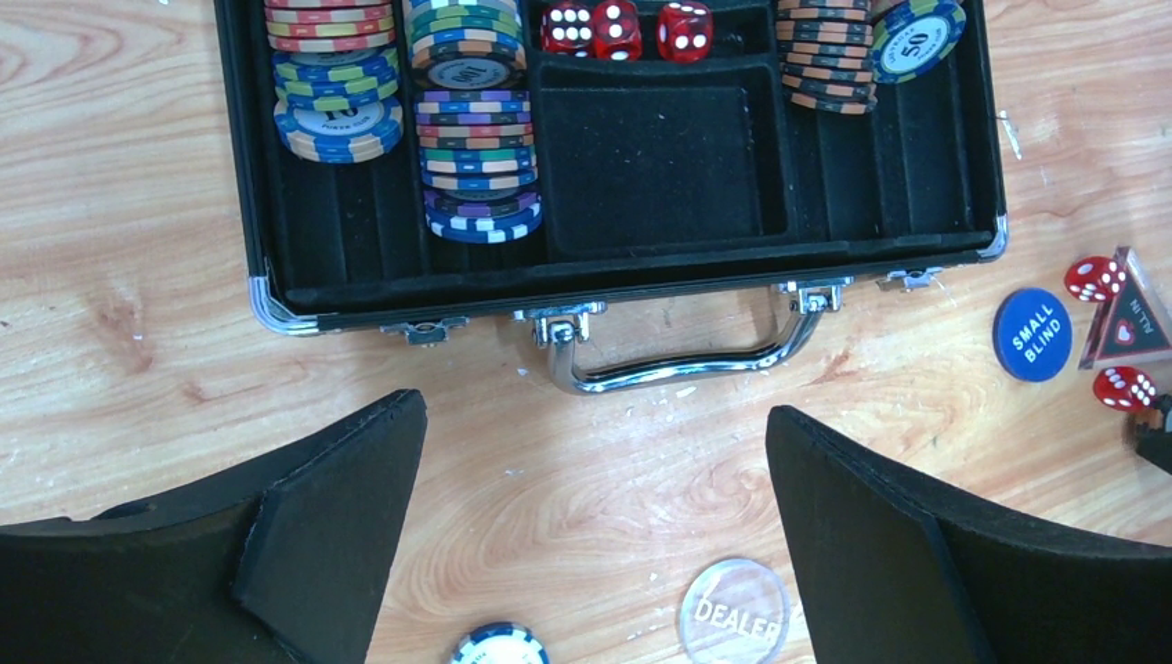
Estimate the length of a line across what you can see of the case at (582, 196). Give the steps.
Actual size ≈ 29.6 cm
Edge pixels: (241, 196), (1004, 196)
Size in pixels = 1004 - 241 = 763 px
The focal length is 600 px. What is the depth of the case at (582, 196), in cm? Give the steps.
Depth = focal length · actual size / size in pixels = 600 · 29.6 / 763 = 23.3 cm
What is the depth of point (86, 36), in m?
0.20
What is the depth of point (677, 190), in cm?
24.8
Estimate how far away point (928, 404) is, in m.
0.29
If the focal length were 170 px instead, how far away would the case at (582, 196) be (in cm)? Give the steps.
Depth = focal length · actual size / size in pixels = 170 · 29.6 / 763 = 6.6 cm
